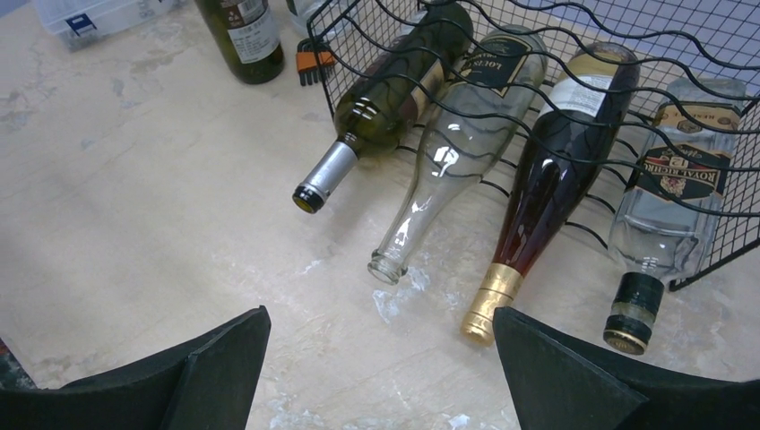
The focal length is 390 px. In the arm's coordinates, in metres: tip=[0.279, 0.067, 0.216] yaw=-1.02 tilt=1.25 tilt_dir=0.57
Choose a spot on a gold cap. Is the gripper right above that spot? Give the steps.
Gold cap: pixel (502, 279)
Spot straight below the gripper: (396, 383)
Gap right in the picture ≈ 0.088 m
Gap up in the picture ≈ 0.070 m
Picture right, in the arm's axes = (cos(yaw), sin(yaw)) = (cos(-1.02), sin(-1.02)) = (0.523, -0.852)
Picture up, in the arm's axes = (-sin(yaw), cos(yaw)) = (0.852, 0.523)
Move = gap right * picture right + gap up * picture up = 0.088 * (0.523, -0.852) + 0.070 * (0.852, 0.523) = (0.106, -0.038) m
Target = tip + move = (0.279, 0.067) + (0.106, -0.038) = (0.385, 0.029) m
Length of the move = sqrt(0.106^2 + (-0.038)^2) = 0.113 m
Lined up (within 0.02 m)? 0.113 >= 0.02, so no
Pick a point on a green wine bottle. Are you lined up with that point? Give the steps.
Green wine bottle: pixel (238, 20)
Spot straight below the gripper: (396, 383)
Gap right in the picture ≈ -0.159 m
Gap up in the picture ≈ 0.354 m
Picture right, in the arm's axes = (cos(yaw), sin(yaw)) = (cos(-1.02), sin(-1.02)) = (0.523, -0.852)
Picture up, in the arm's axes = (-sin(yaw), cos(yaw)) = (0.852, 0.523)
Move = gap right * picture right + gap up * picture up = -0.159 * (0.523, -0.852) + 0.354 * (0.852, 0.523) = (0.218, 0.321) m
Target = tip + move = (0.279, 0.067) + (0.218, 0.321) = (0.497, 0.388) m
Length of the move = sqrt(0.218^2 + 0.321^2) = 0.388 m
Lined up (within 0.02 m)? 0.388 >= 0.02, so no
